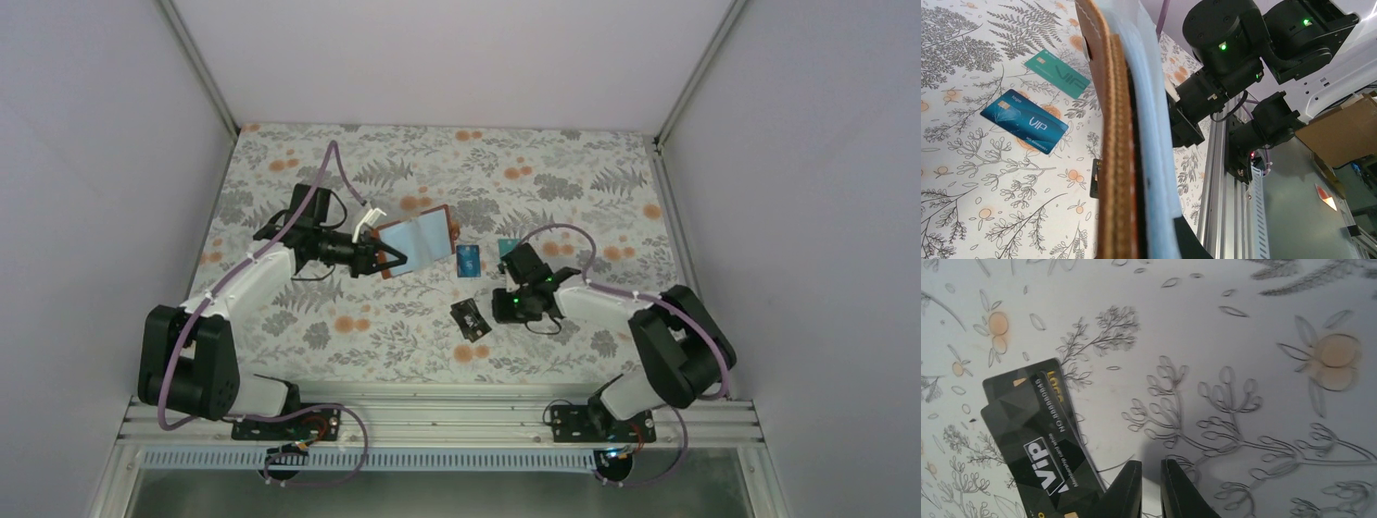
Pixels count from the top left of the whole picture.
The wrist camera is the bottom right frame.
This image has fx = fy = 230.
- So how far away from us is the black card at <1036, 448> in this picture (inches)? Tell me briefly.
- In camera coordinates, the black card at <1036, 448> has a depth of 4.7 in.
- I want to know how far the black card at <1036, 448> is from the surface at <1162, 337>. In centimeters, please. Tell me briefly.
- The estimated distance from the surface at <1162, 337> to the black card at <1036, 448> is 8.7 cm.
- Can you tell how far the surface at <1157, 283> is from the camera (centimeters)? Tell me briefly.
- In this image, the depth of the surface at <1157, 283> is roughly 8.3 cm.
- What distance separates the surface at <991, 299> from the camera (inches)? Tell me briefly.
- The range from the camera to the surface at <991, 299> is 4.3 in.
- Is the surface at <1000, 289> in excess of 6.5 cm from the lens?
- yes
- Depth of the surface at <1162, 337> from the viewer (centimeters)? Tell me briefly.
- Along the camera's viewing axis, the surface at <1162, 337> is 8.6 cm out.
